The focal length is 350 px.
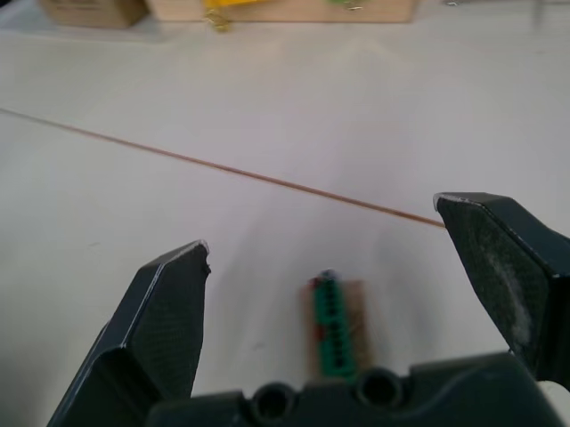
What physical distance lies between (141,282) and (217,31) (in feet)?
0.956

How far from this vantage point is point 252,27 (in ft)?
1.011

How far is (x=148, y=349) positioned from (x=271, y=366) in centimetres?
7.8

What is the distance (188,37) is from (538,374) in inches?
12.91

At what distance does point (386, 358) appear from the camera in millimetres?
131

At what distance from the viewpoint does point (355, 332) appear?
138 millimetres

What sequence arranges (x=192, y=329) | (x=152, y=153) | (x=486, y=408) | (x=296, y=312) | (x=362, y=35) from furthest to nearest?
(x=362, y=35), (x=152, y=153), (x=296, y=312), (x=192, y=329), (x=486, y=408)

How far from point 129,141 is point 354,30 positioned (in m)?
0.208

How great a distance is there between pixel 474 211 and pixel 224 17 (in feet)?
1.078

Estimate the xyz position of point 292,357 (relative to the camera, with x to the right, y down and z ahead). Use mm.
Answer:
(3, 56, 134)

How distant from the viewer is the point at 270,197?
0.625ft

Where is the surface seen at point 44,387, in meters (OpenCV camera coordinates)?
(-0.094, 0.069, 0.135)

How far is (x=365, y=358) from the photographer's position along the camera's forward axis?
0.431ft

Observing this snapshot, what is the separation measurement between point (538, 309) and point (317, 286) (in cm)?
8.9

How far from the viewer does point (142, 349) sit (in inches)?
2.51

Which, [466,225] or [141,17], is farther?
[141,17]

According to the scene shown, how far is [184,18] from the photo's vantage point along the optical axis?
341mm

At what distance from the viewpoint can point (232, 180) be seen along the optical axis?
199 millimetres

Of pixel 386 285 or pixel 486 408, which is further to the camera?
pixel 386 285

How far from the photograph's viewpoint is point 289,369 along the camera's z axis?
13.1 centimetres

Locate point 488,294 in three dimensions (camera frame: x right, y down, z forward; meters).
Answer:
(0.045, 0.019, 0.078)

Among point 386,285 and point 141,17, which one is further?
point 141,17

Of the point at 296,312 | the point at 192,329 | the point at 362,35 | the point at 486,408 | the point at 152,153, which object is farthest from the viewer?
the point at 362,35
